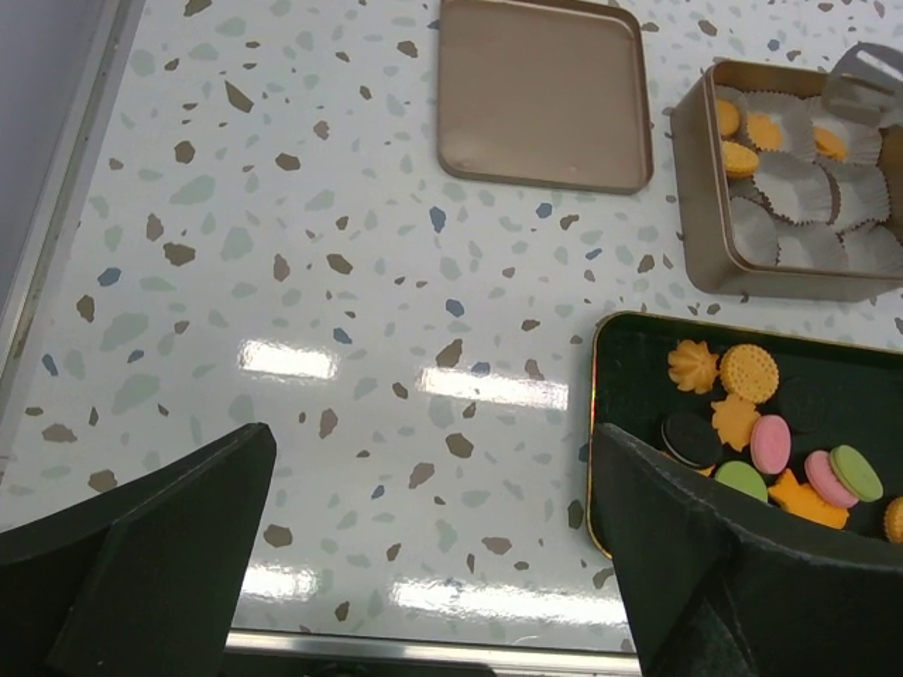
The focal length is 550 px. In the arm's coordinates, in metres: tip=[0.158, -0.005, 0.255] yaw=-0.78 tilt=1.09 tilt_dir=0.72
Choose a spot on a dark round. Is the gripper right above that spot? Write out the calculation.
Dark round: pixel (692, 437)
Spot straight below the gripper: (393, 463)
Offset right in the picture ~ 0.213 m
Offset up in the picture ~ 0.018 m
Picture right, in the arm's axes = (cos(yaw), sin(yaw)) = (cos(-0.78), sin(-0.78)) = (0.711, -0.703)
Picture up, in the arm's axes = (-sin(yaw), cos(yaw)) = (0.703, 0.711)
Move = offset right * picture right + offset up * picture up = 0.213 * (0.711, -0.703) + 0.018 * (0.703, 0.711) = (0.164, -0.137) m
Target = tip + move = (0.158, -0.005) + (0.164, -0.137) = (0.322, -0.142) m
Distance to move = sqrt(0.164**2 + (-0.137)**2) = 0.214 m
Lined up (within 0.02 m)? 0.214 >= 0.02, so no
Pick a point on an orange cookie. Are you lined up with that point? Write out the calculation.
Orange cookie: pixel (735, 416)
Spot straight below the gripper: (393, 463)
Offset right in the picture ~ 0.258 m
Offset up in the picture ~ 0.035 m
Picture right, in the arm's axes = (cos(yaw), sin(yaw)) = (cos(-0.78), sin(-0.78)) = (0.711, -0.703)
Picture up, in the arm's axes = (-sin(yaw), cos(yaw)) = (0.703, 0.711)
Move = offset right * picture right + offset up * picture up = 0.258 * (0.711, -0.703) + 0.035 * (0.703, 0.711) = (0.208, -0.156) m
Target = tip + move = (0.158, -0.005) + (0.208, -0.156) = (0.366, -0.161) m
Distance to move = sqrt(0.208**2 + (-0.156)**2) = 0.260 m
Lined up (within 0.02 m)? 0.260 >= 0.02, so no
